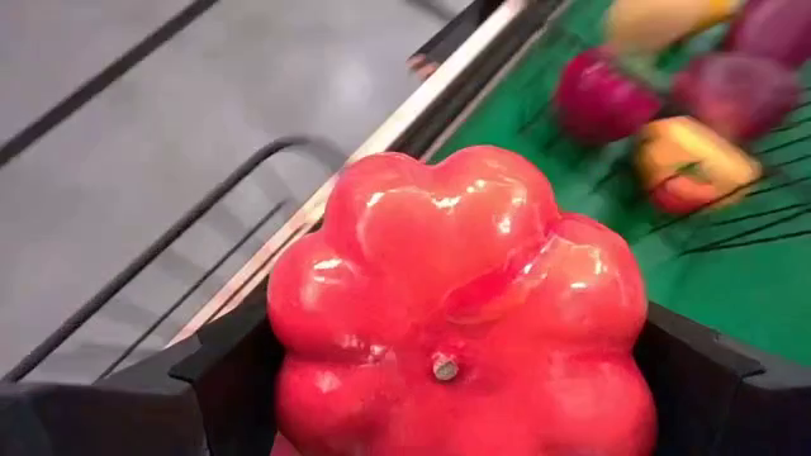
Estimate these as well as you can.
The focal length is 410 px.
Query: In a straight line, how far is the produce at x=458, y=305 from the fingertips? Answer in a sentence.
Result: Distance from the claw tips to the produce at x=458, y=305 is estimated at 3.7 cm.
